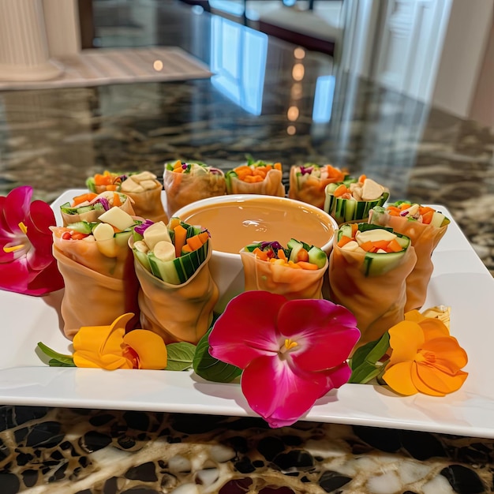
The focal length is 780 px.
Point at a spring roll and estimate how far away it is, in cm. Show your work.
Pixel: (95, 271)
Endpoints: (92, 324), (100, 215)
Size in pixels = sqrt((100 - 92)**2 + (324 - 215)**2) = 109 px
Real size ~ 5.9 cm
Distance from the camera = focal length * real size / size in pixels = 780 * 5.9 / 109 = 42.2 cm
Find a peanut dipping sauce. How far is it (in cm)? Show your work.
Pixel: (260, 223)
Endpoints: (181, 218), (332, 226)
Size in pixels = sqrt((332 - 181)**2 + (226 - 218)**2) = 151 px
Real size ~ 9.4 cm
Distance from the camera = focal length * real size / size in pixels = 780 * 9.4 / 151 = 48.6 cm
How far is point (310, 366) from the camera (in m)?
0.376
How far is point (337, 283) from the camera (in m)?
0.421
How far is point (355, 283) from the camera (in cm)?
41.2
